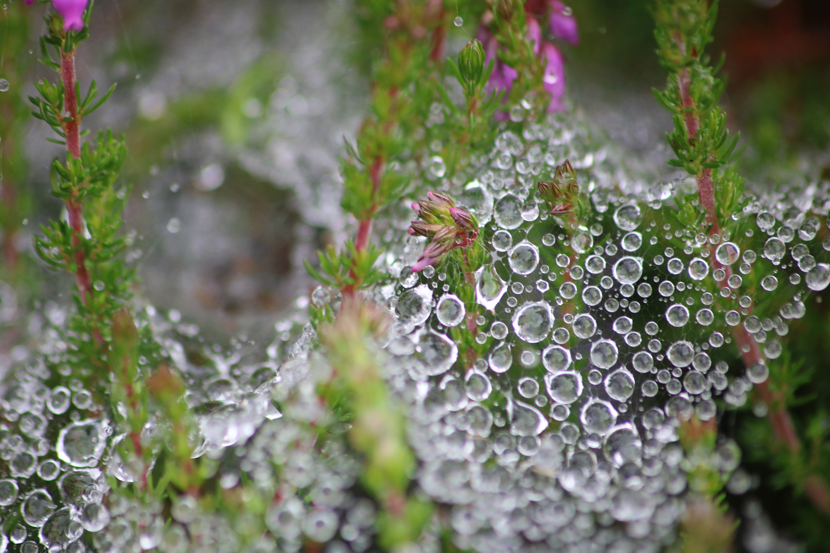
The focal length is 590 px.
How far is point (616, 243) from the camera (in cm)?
8.7
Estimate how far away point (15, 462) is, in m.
0.088
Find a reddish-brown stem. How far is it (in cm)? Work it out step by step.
Location: (73, 204)
Edges: (65, 52), (100, 346)
Size in the image = √((100 - 65)² + (346 - 52)²) = 296 px
Actual size ≈ 3.9 cm
Distance = focal length · actual size / size in the image = 590 · 3.9 / 296 = 7.8 cm
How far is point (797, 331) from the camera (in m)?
0.093
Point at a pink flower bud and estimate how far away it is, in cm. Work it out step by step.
Location: (554, 76)
Edges: (550, 42), (557, 110)
Size in the image = √((557 - 550)² + (110 - 42)²) = 68 px
Actual size ≈ 1.1 cm
Distance = focal length · actual size / size in the image = 590 · 1.1 / 68 = 9.5 cm
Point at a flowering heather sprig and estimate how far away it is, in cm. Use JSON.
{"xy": [441, 228], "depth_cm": 7.4}
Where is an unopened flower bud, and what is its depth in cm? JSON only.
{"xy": [560, 190], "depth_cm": 7.9}
